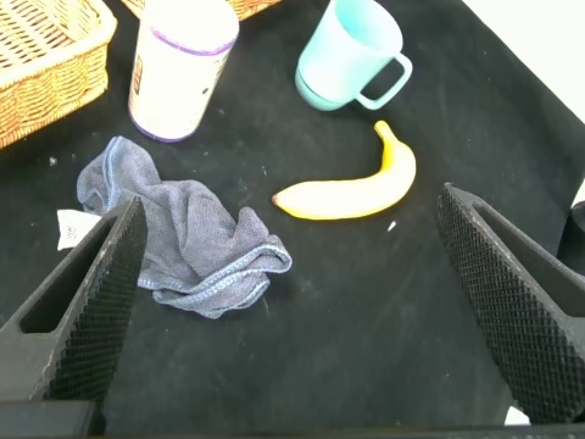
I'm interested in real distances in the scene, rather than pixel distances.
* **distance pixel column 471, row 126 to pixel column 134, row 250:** 54.5 cm.
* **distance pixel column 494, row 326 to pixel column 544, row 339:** 1.7 cm.
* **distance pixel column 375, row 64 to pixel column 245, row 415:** 31.8 cm.
